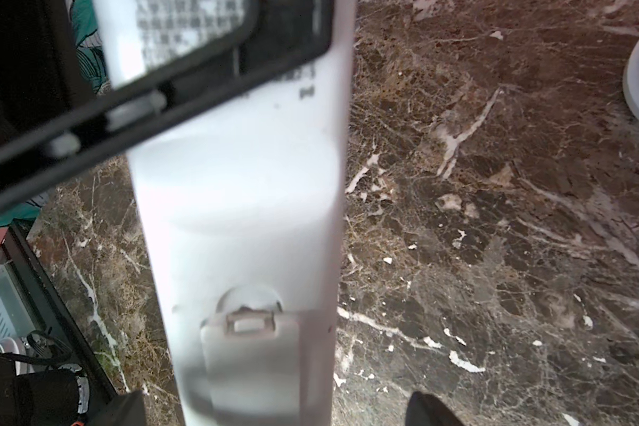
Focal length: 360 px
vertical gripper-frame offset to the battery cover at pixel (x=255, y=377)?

0.2 inches up

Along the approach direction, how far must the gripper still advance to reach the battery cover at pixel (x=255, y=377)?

Approx. 0.3 inches

